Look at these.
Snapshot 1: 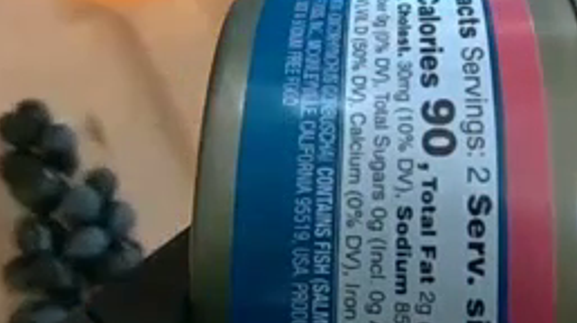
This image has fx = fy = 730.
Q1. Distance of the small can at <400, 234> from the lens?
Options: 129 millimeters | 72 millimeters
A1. 72 millimeters

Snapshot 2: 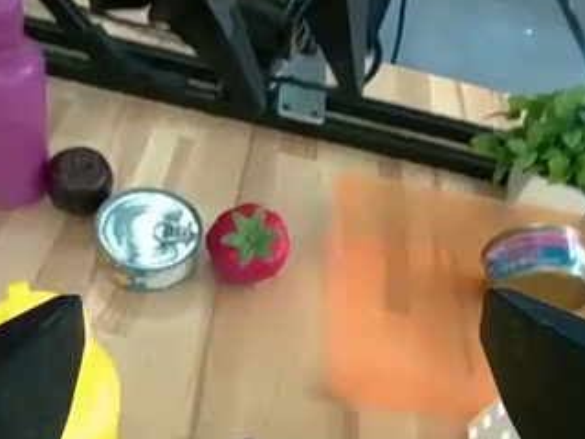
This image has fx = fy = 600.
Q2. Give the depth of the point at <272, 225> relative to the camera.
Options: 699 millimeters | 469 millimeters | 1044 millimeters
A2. 469 millimeters

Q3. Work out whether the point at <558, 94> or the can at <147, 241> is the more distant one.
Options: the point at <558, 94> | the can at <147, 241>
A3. the point at <558, 94>

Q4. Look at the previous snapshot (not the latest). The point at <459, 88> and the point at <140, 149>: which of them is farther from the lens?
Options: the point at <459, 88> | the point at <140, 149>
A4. the point at <140, 149>

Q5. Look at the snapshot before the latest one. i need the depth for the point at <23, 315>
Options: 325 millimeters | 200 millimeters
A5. 325 millimeters

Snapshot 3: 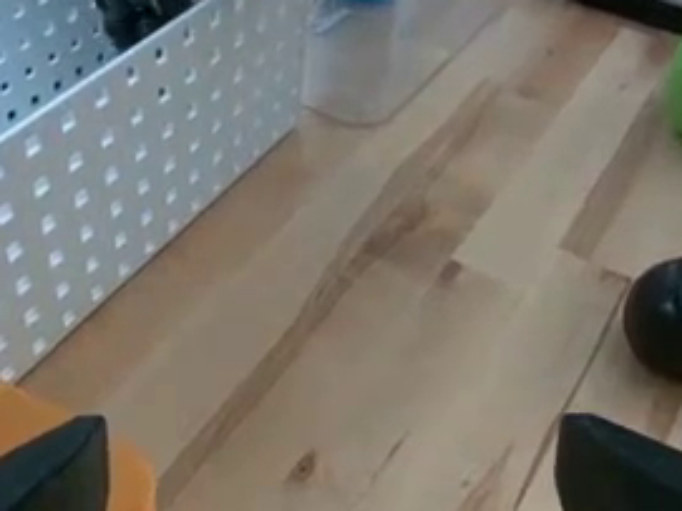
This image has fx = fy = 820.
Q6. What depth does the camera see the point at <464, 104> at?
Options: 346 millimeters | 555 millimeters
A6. 555 millimeters

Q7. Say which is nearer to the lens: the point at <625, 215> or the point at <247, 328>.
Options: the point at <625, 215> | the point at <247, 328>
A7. the point at <247, 328>

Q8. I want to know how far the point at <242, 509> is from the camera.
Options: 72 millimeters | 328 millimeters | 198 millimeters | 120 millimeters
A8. 328 millimeters

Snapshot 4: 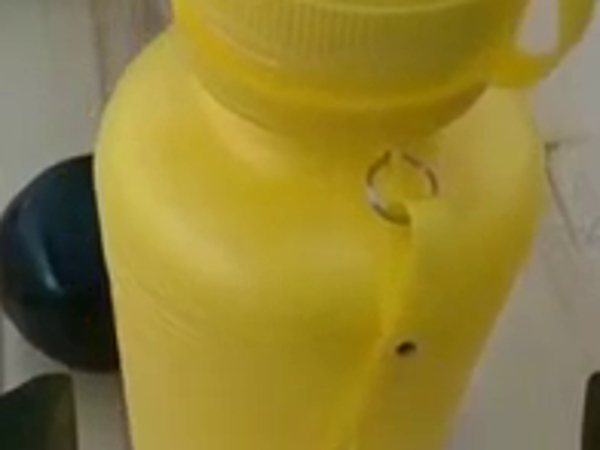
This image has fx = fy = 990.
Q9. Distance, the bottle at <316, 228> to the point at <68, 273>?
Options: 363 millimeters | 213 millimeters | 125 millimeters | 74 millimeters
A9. 125 millimeters

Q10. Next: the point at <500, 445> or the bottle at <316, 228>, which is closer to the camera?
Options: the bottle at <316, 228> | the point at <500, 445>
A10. the bottle at <316, 228>

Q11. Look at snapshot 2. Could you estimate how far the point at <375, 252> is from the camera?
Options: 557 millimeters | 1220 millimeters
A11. 557 millimeters

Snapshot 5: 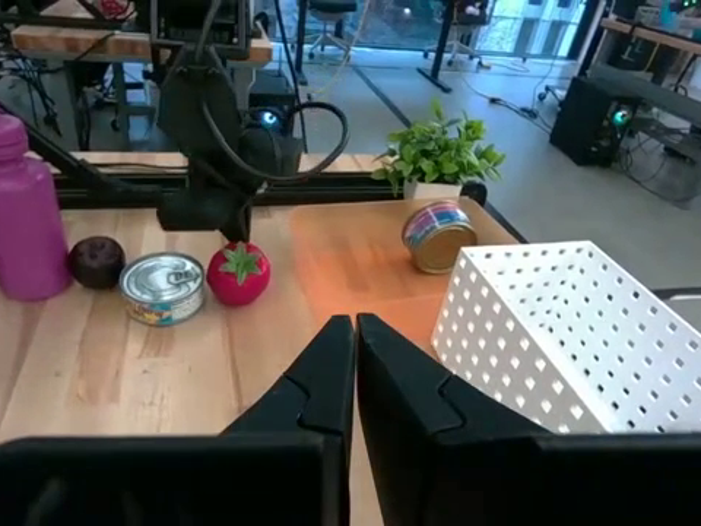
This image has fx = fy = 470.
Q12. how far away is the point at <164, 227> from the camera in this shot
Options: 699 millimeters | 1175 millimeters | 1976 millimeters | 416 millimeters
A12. 416 millimeters

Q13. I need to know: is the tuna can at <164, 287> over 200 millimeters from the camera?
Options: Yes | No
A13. Yes

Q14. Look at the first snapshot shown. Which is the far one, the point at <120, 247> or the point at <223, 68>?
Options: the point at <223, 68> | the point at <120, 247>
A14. the point at <120, 247>

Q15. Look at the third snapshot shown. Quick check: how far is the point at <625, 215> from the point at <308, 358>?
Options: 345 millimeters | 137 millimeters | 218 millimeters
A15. 218 millimeters

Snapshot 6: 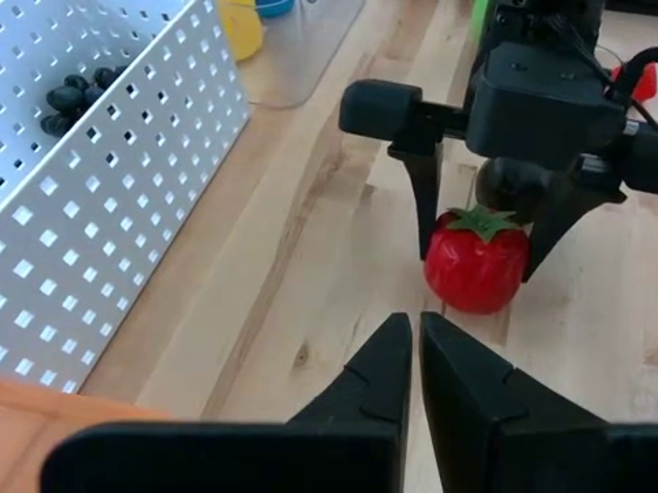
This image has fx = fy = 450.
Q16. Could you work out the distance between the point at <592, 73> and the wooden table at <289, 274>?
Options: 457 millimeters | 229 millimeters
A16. 229 millimeters

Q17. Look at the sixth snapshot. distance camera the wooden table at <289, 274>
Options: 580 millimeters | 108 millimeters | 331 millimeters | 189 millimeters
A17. 331 millimeters

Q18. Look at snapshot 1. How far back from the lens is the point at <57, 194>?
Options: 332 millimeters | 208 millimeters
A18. 332 millimeters

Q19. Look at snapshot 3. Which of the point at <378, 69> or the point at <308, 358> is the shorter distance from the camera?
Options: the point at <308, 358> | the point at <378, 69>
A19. the point at <308, 358>

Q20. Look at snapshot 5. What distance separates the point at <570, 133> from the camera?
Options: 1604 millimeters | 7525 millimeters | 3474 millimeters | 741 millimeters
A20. 3474 millimeters

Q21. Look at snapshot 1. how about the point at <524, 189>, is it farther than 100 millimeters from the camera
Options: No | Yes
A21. No

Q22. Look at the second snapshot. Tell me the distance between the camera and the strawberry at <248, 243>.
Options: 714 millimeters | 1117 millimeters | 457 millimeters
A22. 457 millimeters

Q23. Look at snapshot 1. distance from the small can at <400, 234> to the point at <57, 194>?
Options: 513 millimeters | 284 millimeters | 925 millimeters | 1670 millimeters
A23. 284 millimeters

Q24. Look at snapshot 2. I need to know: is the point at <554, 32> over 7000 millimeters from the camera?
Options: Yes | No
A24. No

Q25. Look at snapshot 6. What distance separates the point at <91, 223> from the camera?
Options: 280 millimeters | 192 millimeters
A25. 280 millimeters

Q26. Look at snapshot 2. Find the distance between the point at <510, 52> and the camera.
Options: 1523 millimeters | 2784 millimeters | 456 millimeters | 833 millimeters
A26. 2784 millimeters

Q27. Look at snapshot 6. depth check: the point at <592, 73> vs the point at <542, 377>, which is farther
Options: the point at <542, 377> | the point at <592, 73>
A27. the point at <542, 377>

